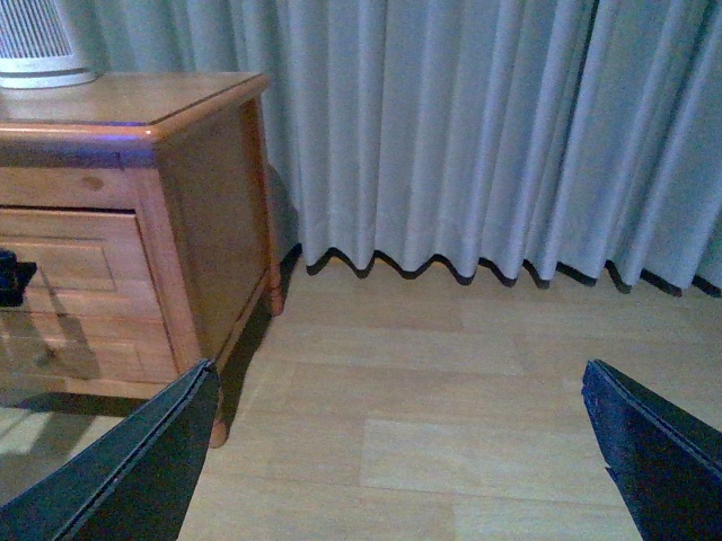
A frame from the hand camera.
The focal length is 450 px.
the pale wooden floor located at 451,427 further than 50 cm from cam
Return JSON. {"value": true}
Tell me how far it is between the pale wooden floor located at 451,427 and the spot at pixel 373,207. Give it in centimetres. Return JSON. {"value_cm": 52.8}
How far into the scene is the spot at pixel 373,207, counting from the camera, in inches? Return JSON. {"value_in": 41.5}
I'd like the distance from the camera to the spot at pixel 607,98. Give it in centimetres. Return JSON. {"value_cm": 90.6}
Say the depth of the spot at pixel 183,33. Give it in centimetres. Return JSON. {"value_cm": 88.6}
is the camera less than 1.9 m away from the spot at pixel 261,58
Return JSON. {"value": true}
